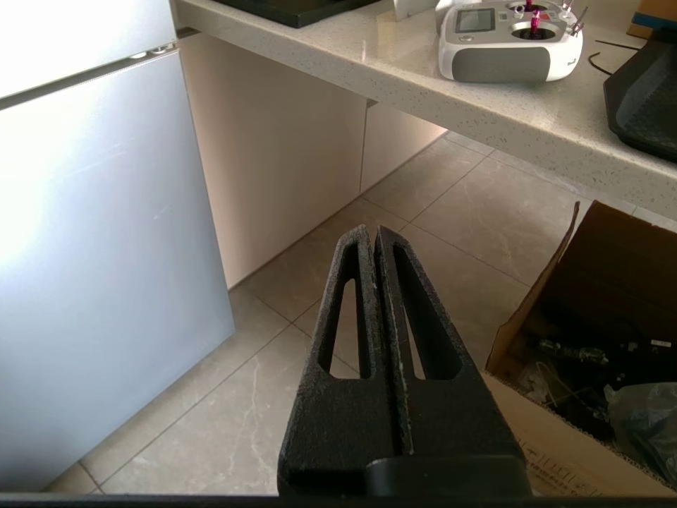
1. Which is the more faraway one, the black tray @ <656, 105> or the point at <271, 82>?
The point at <271, 82>.
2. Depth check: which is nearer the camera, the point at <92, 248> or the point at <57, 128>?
The point at <57, 128>.
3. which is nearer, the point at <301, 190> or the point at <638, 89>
The point at <638, 89>.
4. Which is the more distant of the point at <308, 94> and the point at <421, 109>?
The point at <308, 94>.
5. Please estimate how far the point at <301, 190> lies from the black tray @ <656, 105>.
0.937 m.
